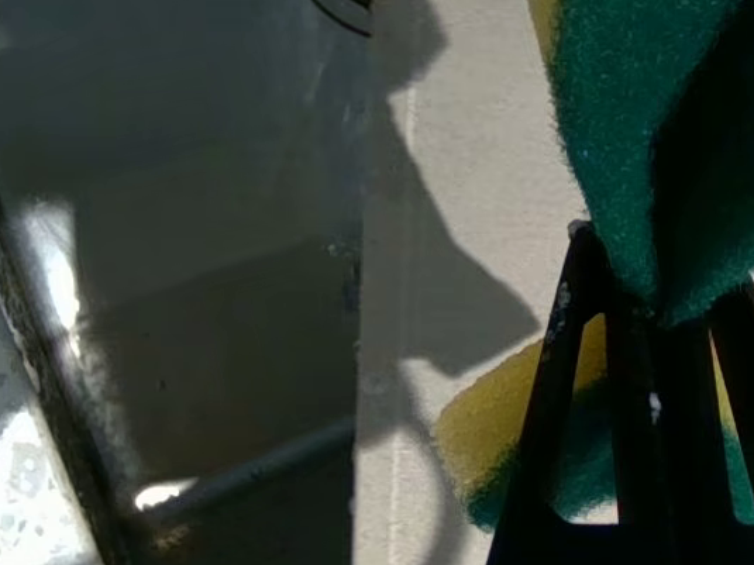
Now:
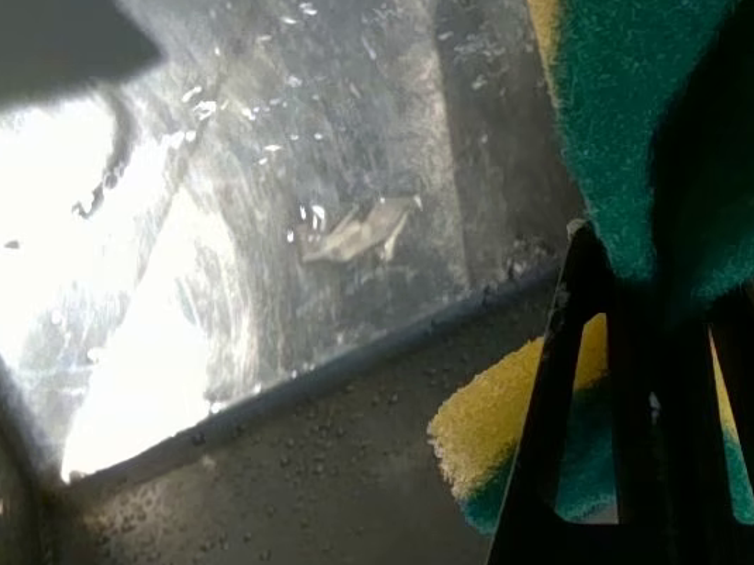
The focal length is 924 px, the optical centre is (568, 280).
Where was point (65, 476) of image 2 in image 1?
[139, 503]
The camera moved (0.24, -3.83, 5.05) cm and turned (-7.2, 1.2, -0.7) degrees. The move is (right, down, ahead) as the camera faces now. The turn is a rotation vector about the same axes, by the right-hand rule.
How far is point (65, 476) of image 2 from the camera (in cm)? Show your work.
In image 1: (139, 503)
Lens distortion: small
Without the rotation = (139, 503) rotated by (7.2, -1.2, 0.7) degrees = (123, 379)
Disparity in y = 379 - 476 = -97 px
Pixels from centre = 379 - 280 = 99 px
Depth = (focal length * move down - pixels from centre * move ahead) / disparity = (924 * (-3.83) - 99 * 5.05) / (-97) = (-3538.92 - 499.95) / (-97) = -4038.87 / (-97) = 41.6 cm
